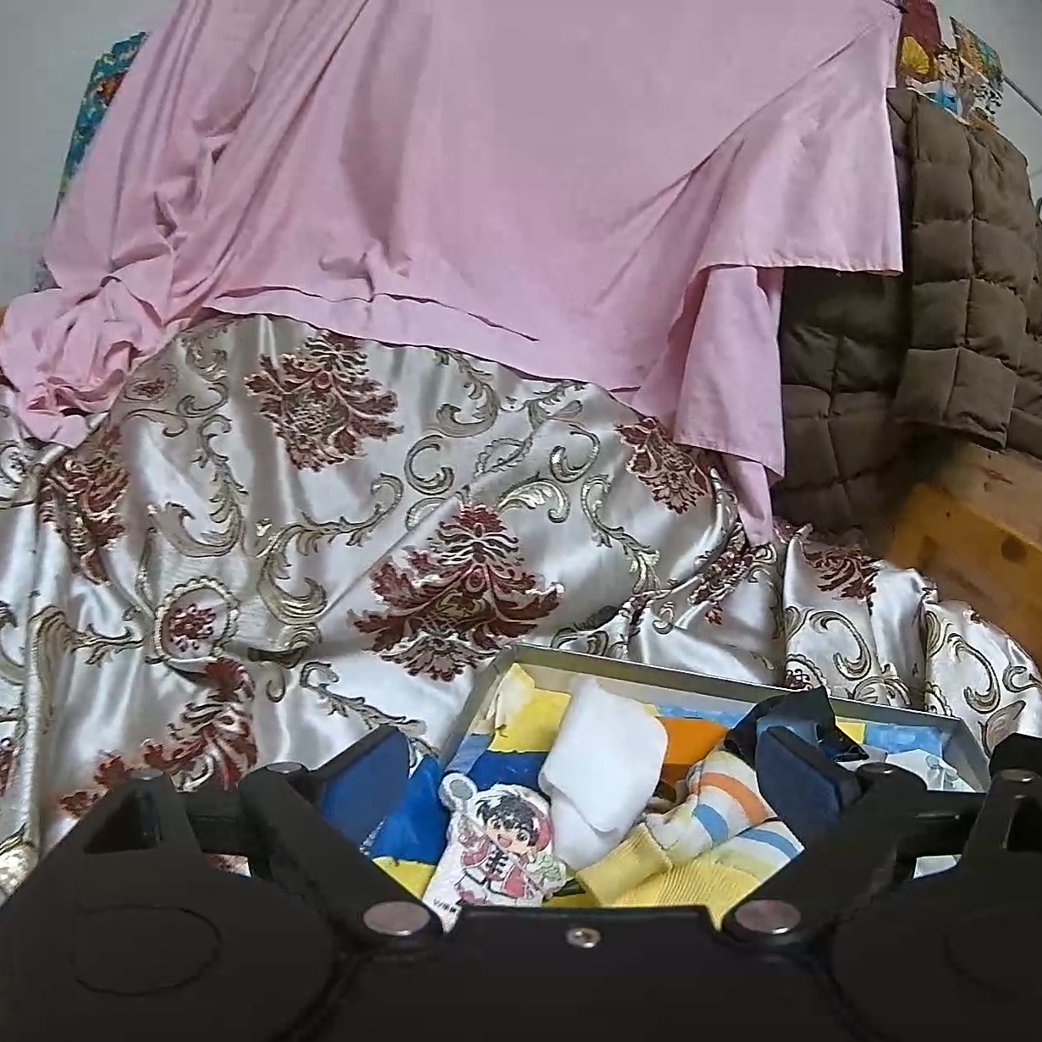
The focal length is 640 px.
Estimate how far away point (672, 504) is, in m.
0.619
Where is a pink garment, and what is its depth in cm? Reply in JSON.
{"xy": [493, 187], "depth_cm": 77.9}
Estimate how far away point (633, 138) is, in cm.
80.1
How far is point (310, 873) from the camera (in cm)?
6.3
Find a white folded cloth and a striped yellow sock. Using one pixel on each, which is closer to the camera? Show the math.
White folded cloth: pixel (603, 763), depth ≈ 32.2 cm
Striped yellow sock: pixel (713, 835), depth ≈ 24.3 cm
Comparison: 24.3 < 32.2
Closer to the camera: striped yellow sock
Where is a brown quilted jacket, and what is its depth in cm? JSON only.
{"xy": [958, 322], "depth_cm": 55.5}
